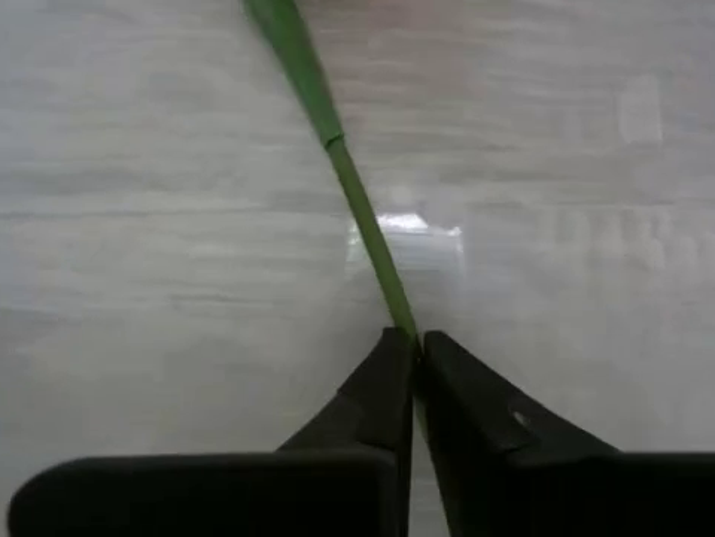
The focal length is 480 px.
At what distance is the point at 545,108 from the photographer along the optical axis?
114mm

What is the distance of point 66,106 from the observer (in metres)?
0.12

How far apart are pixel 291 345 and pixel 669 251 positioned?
91 mm

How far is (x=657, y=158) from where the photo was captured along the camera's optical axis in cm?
11.2

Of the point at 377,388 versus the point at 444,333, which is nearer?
the point at 377,388

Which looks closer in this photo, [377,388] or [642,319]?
[377,388]

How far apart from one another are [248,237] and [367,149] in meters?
0.04

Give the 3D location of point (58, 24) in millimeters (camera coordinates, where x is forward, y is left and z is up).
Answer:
(119, 72, 59)

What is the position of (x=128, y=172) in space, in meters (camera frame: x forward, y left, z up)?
(0.115, 0.054, 0.023)

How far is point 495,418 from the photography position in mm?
66

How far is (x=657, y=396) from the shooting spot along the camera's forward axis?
0.11 m

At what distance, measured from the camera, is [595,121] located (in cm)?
11.3

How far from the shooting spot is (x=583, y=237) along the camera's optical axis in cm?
11.1

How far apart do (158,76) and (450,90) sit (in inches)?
2.76

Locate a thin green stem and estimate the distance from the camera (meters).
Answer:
[337,157], 0.114 meters

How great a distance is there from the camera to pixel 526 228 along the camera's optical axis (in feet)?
0.37

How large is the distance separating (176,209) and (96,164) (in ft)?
0.07
